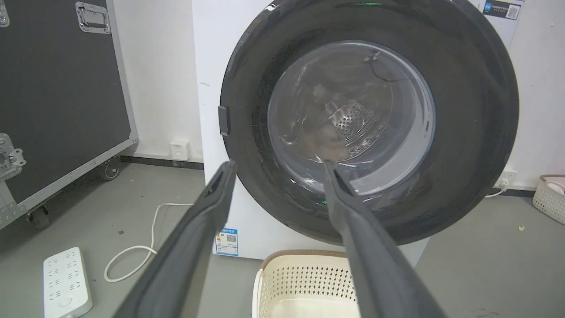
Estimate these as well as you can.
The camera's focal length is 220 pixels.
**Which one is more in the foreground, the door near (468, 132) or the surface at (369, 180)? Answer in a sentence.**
The door near (468, 132) is closer to the camera.

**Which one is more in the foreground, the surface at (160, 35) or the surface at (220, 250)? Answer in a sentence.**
The surface at (220, 250) is closer to the camera.

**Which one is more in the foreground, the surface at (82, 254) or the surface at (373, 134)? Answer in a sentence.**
The surface at (373, 134) is closer to the camera.

